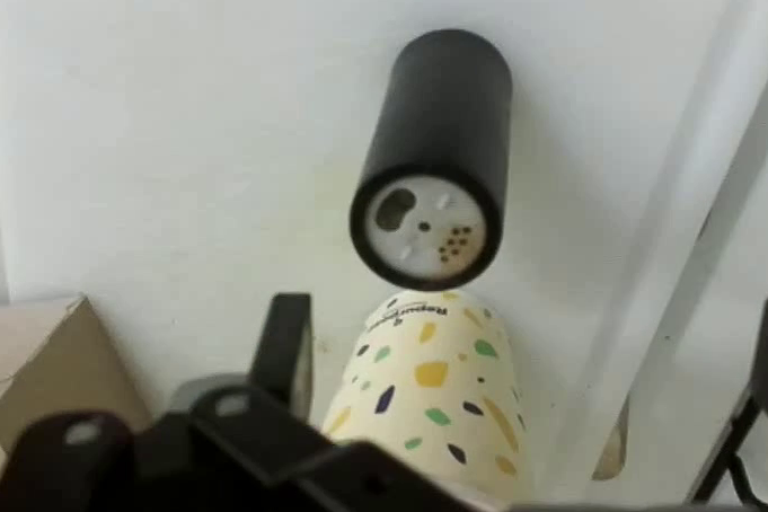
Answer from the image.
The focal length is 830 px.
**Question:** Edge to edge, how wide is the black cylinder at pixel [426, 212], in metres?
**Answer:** Maybe 0.035 metres.

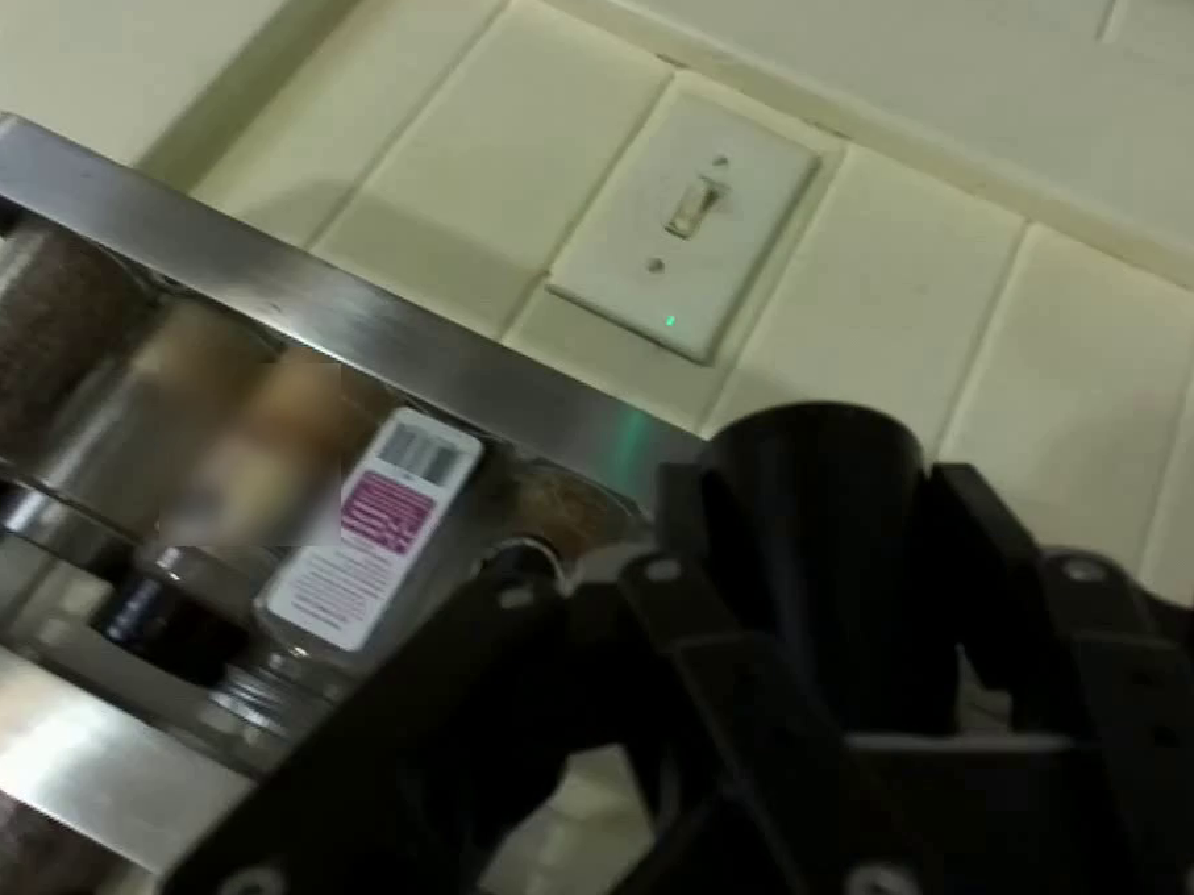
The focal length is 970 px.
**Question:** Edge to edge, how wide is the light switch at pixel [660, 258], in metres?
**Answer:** Maybe 0.069 metres.

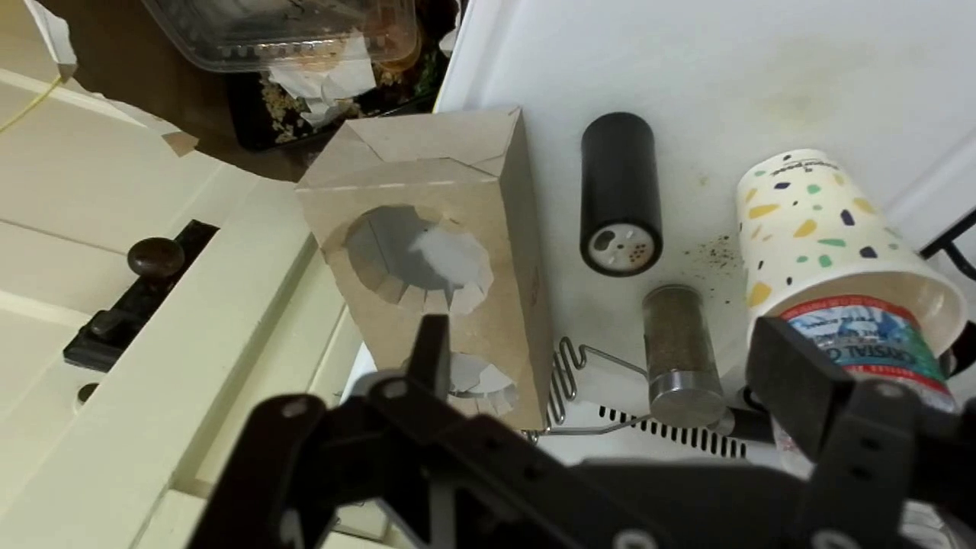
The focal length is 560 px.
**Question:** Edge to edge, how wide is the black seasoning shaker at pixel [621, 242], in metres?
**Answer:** Maybe 0.036 metres.

